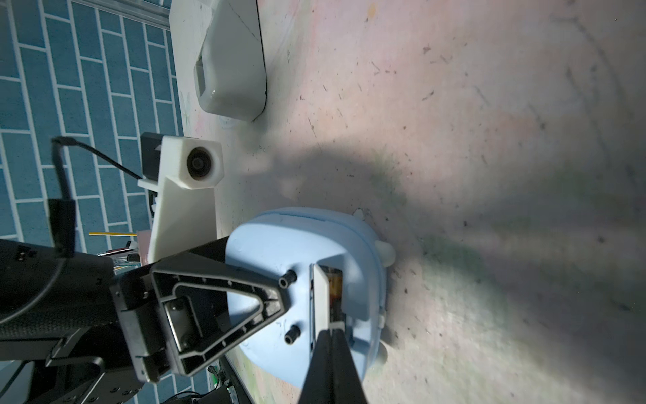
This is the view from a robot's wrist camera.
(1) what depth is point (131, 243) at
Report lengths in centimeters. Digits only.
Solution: 43.6
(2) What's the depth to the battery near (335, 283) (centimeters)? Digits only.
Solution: 10.2
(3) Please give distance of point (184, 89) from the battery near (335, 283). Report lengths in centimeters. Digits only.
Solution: 55.9
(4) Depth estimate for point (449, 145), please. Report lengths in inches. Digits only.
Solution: 3.9
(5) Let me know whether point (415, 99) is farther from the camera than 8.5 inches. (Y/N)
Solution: N.
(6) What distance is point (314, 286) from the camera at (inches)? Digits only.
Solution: 4.3
